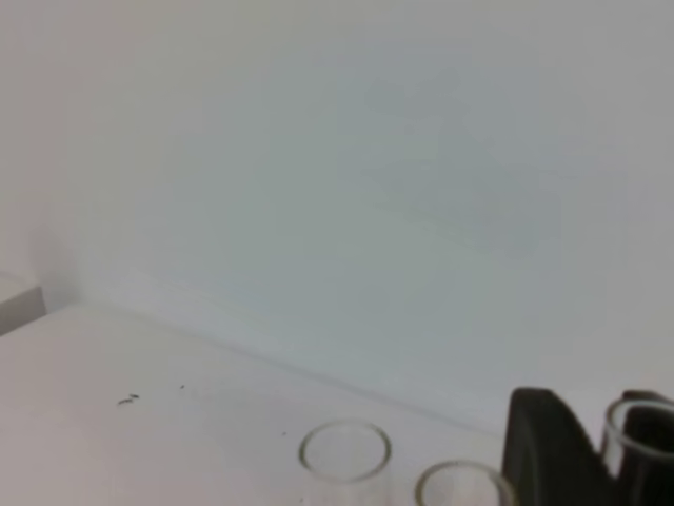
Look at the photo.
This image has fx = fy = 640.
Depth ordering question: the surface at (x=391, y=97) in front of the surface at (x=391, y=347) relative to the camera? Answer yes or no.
yes

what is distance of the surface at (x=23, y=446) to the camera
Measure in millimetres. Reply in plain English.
The surface at (x=23, y=446) sits 347 mm from the camera.

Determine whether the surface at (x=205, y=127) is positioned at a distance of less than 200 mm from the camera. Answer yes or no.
no

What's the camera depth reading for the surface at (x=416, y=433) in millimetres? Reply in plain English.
The estimated depth of the surface at (x=416, y=433) from the camera is 345 mm.

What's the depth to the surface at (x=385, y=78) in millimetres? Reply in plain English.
By my estimate, the surface at (x=385, y=78) is 304 mm from the camera.

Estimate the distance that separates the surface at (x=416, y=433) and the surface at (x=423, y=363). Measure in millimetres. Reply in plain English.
The distance separating the surface at (x=416, y=433) and the surface at (x=423, y=363) is roughly 38 mm.

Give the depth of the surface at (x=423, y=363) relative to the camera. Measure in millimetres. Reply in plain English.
The z-distance from the camera to the surface at (x=423, y=363) is 352 mm.

